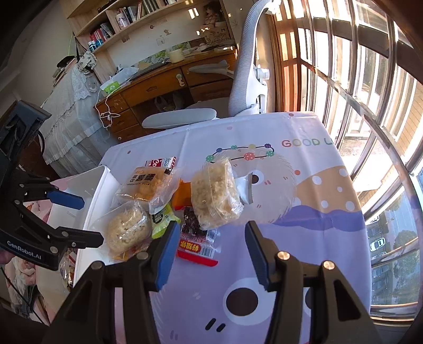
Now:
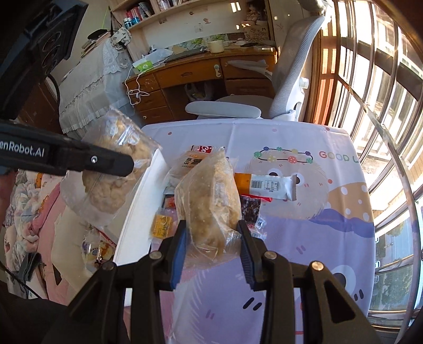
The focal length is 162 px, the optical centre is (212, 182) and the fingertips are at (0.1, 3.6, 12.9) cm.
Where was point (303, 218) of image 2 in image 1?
[265, 222]
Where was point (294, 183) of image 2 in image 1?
[249, 183]
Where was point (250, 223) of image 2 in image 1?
[199, 236]
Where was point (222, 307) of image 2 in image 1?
[184, 328]
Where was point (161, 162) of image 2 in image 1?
[112, 184]
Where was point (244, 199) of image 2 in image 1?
[190, 210]
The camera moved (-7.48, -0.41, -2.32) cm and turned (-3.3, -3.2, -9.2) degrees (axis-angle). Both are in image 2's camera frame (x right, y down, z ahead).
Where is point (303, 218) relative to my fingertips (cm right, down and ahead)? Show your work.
Match in image 1: (265, 222)
Lens distortion: too large to triangulate
Depth ≈ 23.5 cm
Right of the camera ≈ 15.3 cm
Down from the camera ≈ 6.1 cm
Offset = (right, down, depth) - fingertips = (15.3, 6.1, 23.5) - (0.1, 3.6, 12.9) = (15.2, 2.5, 10.6) cm
Between the fingers? no
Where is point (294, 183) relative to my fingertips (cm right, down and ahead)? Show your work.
Match in image 1: (249, 183)
Lens distortion: too large to triangulate
Depth ≈ 26.5 cm
Right of the camera ≈ 14.8 cm
Down from the camera ≈ 0.2 cm
Offset = (right, down, depth) - fingertips = (14.8, 0.2, 26.5) - (0.1, 3.6, 12.9) = (14.7, -3.4, 13.6) cm
Between the fingers? no
